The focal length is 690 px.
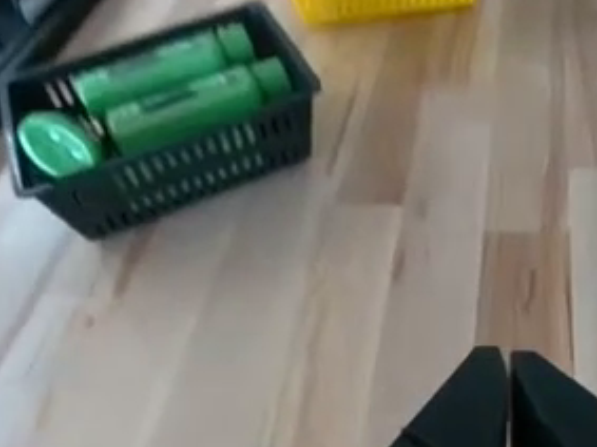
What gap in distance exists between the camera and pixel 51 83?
43.3 cm

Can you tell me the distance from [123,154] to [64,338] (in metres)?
0.09

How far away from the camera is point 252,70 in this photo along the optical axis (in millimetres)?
405

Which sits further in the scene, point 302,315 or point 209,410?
point 302,315

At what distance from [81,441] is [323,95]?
251mm

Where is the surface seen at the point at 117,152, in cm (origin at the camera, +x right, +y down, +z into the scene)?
(-9.5, -3.7, 39.9)

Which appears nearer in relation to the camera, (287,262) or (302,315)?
(302,315)

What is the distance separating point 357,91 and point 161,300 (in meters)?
0.19

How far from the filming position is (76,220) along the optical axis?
0.38 meters

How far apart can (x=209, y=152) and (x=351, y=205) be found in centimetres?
7.8

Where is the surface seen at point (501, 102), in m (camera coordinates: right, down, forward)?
(0.124, -0.075, 0.412)

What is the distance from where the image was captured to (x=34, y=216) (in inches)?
16.80

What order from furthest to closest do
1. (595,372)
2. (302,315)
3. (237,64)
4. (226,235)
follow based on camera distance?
1. (237,64)
2. (226,235)
3. (302,315)
4. (595,372)

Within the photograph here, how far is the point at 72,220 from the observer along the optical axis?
37.5 centimetres

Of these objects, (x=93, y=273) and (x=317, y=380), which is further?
(x=93, y=273)

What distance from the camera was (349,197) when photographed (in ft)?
1.25

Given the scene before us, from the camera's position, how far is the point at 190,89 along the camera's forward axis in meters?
0.39

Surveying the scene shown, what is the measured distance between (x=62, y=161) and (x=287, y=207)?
11.1 cm

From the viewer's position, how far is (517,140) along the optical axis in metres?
0.38

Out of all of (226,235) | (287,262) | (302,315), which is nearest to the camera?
(302,315)

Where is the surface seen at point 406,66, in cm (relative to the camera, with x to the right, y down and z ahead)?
(7.2, -10.5, 45.8)

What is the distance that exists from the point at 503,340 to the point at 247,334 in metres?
0.12

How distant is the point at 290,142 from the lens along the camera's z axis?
39.2 centimetres
